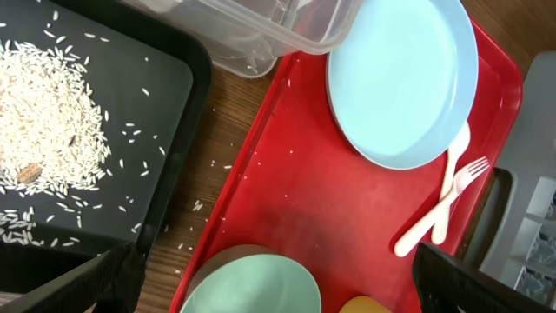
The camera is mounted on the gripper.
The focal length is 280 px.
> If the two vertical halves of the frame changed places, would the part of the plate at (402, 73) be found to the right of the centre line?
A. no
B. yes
A
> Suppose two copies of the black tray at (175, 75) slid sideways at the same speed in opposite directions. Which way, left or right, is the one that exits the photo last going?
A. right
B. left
A
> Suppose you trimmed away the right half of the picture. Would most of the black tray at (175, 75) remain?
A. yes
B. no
A
